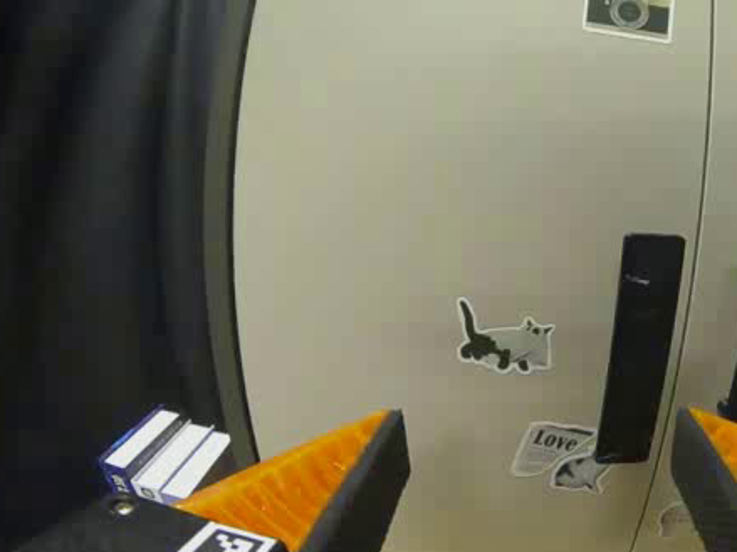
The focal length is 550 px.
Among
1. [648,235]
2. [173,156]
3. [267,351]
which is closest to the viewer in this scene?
[648,235]

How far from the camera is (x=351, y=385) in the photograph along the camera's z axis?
0.986 ft

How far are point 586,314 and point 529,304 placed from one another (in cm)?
3.1

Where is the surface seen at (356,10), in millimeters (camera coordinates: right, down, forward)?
(-14, -148, 242)

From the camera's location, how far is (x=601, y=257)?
248 mm

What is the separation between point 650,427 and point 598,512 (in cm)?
11.6

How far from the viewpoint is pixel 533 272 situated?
258 millimetres

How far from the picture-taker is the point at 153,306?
0.896m

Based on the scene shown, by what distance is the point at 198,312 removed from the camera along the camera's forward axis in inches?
35.76

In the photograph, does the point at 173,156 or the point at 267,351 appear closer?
the point at 267,351

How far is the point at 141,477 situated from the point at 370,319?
1.300ft

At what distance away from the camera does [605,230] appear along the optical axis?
0.798 feet

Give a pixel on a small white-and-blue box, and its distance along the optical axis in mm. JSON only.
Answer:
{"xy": [162, 455], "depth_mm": 543}

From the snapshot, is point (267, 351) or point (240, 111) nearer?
point (240, 111)

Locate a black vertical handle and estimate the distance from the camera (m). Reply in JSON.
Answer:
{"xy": [638, 346], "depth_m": 0.225}

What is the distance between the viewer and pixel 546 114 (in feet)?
0.770

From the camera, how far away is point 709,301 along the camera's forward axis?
9.30 inches

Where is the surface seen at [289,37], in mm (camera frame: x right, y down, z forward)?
(-48, -134, 252)

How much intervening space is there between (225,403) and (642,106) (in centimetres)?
30.3
